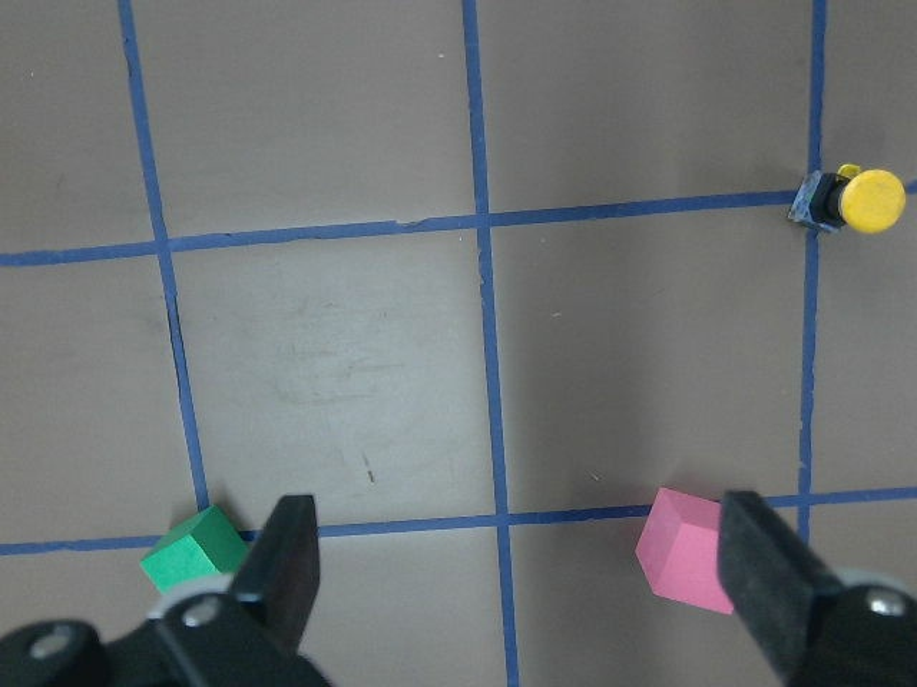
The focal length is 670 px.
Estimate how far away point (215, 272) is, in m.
0.499
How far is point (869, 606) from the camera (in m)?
0.097
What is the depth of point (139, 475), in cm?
53.5
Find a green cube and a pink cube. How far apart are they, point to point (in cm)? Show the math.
Green cube: pixel (205, 544), depth ≈ 50.0 cm
Pink cube: pixel (679, 540), depth ≈ 46.9 cm
Gap in the image plane ≈ 34.5 cm
Depth gap = 50.0 - 46.9 = 3.1 cm
Straight-line distance = √(gap in the image plane² + depth gap²) = √(34.5² + 3.1²) = 34.6 cm
